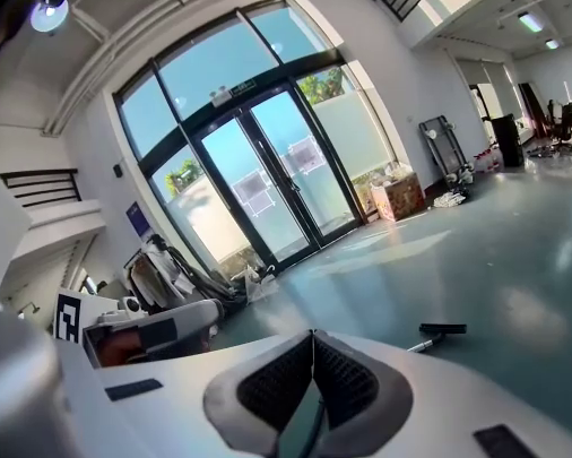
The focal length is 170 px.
> How far into the scene is the spot at x=286, y=240, counting from the camera? (in feet) A rough figure will do.
9 feet.
> Depth ordering question: the spot at x=367, y=255 in front of the spot at x=358, y=199 relative to the camera?
Yes.
> How far does the spot at x=334, y=198 lie from the point of view of this shot? (in feet) A rough figure will do.
8 feet.
> Need depth of the spot at x=221, y=253 from the camera. (in feet) A rough figure will do.
9 feet.
> is the spot at x=331, y=221 further away than 4.7 feet from cam
Yes.
> Tell me the distance from the viewpoint to the spot at x=303, y=221. (in feet) A rough figure will do.
8 feet.
> Roughly how far is the spot at x=358, y=199 from the spot at x=303, y=221 in the actual scene? (in feet) A rough figure will do.
3 feet.
